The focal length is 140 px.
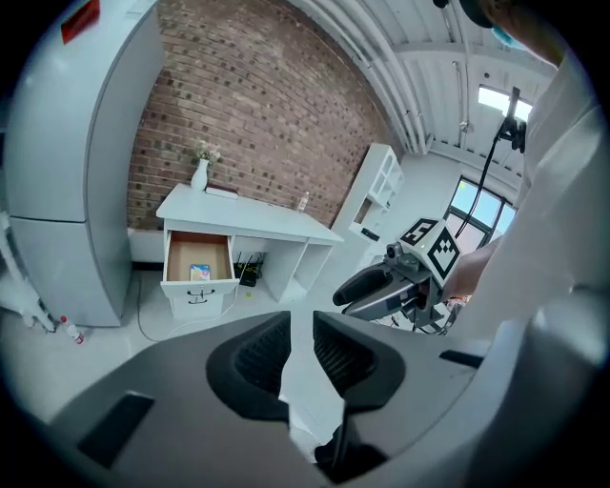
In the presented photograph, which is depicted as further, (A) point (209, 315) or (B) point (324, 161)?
(B) point (324, 161)

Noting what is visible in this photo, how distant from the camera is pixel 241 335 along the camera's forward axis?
6.8cm

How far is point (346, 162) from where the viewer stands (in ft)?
5.847

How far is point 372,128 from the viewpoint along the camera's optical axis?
1703mm

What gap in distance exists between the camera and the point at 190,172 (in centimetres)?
85.7

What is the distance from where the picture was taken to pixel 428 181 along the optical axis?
2.292 metres

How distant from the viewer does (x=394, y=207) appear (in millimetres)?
2746

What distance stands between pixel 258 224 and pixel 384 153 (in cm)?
194.2

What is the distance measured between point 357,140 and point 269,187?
1419mm

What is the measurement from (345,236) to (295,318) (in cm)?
130.7

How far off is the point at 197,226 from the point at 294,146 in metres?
1.177

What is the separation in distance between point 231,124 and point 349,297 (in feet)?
4.445

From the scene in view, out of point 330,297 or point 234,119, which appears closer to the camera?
point 234,119

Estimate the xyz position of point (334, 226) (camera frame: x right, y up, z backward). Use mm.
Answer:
(426, 246, -2207)

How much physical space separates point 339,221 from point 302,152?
1.147 m

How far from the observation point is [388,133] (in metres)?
1.978

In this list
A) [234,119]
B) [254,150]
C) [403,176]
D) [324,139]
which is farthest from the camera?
[403,176]

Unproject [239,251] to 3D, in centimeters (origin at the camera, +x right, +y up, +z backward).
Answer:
(-66.8, -9.0, -135.0)

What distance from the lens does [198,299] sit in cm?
77.5

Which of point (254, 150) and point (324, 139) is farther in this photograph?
point (324, 139)

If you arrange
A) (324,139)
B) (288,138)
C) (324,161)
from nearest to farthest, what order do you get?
(288,138) → (324,139) → (324,161)

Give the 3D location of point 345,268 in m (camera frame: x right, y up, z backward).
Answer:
(0.556, -0.378, -2.003)

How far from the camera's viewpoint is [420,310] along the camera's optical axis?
0.164 metres
